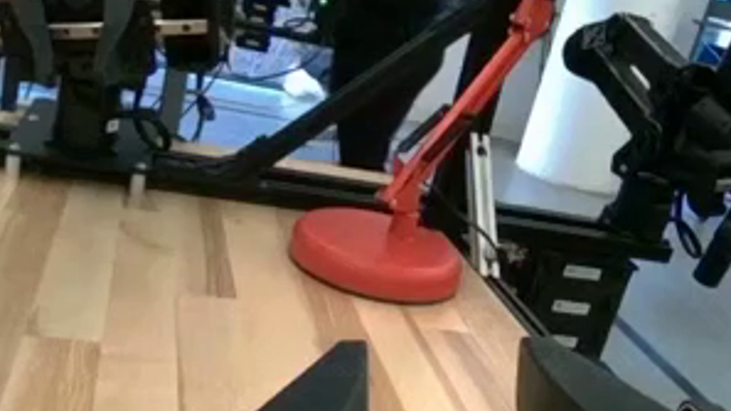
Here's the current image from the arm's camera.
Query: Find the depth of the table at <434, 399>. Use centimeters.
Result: 49.7
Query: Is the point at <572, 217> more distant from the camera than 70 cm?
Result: Yes
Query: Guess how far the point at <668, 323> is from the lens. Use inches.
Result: 123.8
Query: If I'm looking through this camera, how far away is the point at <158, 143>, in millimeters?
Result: 786
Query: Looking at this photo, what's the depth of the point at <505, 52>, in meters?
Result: 0.743
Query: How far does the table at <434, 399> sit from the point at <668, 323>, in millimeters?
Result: 2915
